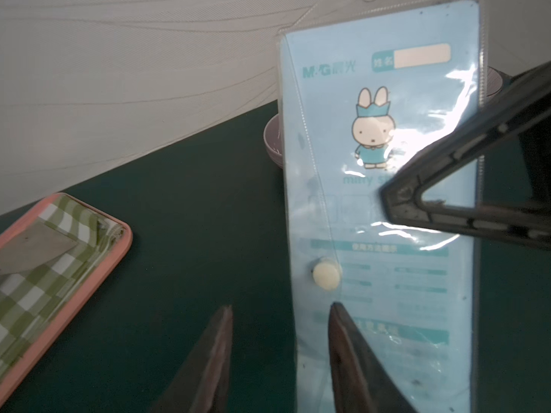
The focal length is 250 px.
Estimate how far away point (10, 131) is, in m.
0.391
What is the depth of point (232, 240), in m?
0.354
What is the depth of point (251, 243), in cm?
34.6
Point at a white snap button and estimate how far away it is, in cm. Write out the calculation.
Location: (326, 273)
Edge pixels: (314, 265), (340, 282)
Size in the image = sqrt((340 - 314)^2 + (282 - 265)^2) = 31 px
Actual size ≈ 1.4 cm
Distance from the camera = focal length * actual size / size in the image = 250 * 1.4 / 31 = 11.3 cm
